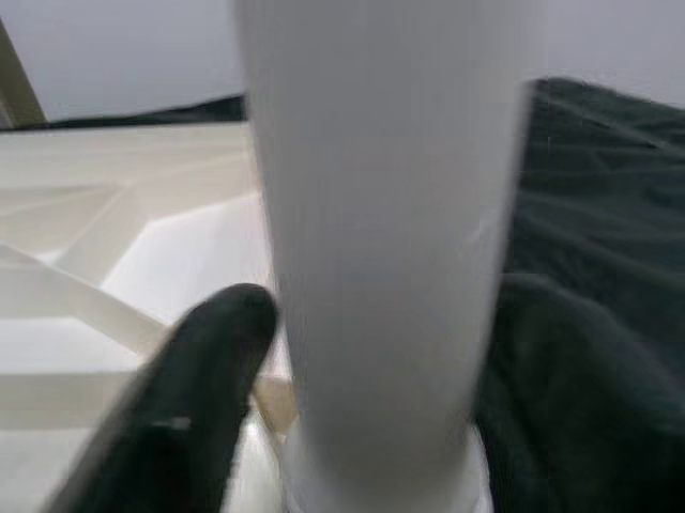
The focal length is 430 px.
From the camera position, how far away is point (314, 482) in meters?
0.09

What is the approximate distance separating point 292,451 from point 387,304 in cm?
5.2

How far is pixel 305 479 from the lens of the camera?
0.09m

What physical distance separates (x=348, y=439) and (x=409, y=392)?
0.052 ft

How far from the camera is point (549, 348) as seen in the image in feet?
0.23

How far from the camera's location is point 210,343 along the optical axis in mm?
73

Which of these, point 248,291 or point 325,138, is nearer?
point 325,138

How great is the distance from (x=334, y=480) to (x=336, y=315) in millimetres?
40

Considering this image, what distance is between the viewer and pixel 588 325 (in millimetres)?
68

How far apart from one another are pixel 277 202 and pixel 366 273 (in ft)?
0.06

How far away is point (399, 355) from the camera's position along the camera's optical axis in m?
0.07

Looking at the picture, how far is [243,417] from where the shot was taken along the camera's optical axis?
0.07 metres

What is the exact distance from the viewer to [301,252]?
0.214 feet

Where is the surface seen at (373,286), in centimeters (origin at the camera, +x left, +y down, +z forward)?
(-0.4, 0.6, 6.2)

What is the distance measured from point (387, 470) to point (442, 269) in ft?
0.14

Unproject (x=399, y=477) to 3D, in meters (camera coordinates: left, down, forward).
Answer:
(-0.011, 0.042, 0.080)

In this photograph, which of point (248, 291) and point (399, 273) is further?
point (248, 291)

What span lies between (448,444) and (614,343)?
0.03 metres

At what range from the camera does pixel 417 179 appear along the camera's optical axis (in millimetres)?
54

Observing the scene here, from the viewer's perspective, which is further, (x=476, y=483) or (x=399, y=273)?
(x=476, y=483)

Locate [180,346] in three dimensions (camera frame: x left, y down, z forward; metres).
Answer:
(0.026, 0.016, 0.070)
